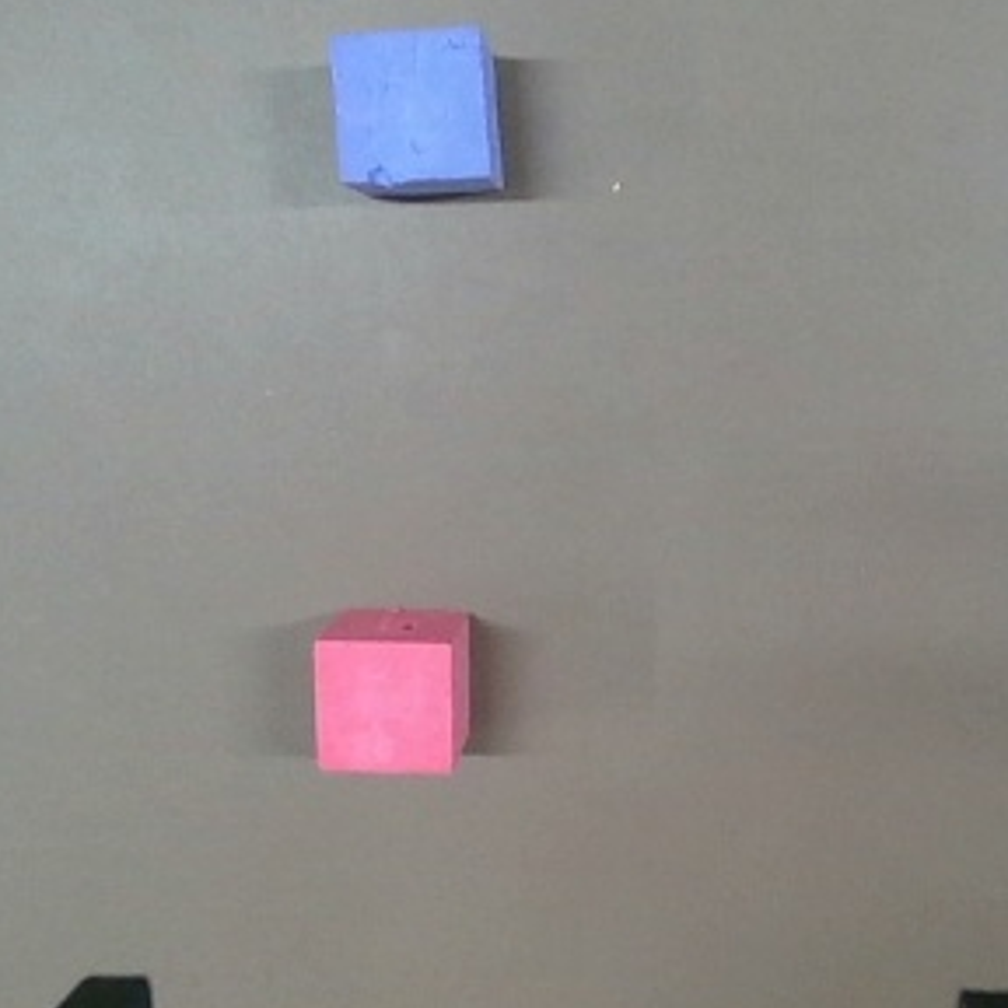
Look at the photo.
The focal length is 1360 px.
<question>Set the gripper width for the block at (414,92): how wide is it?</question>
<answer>0.063 m</answer>
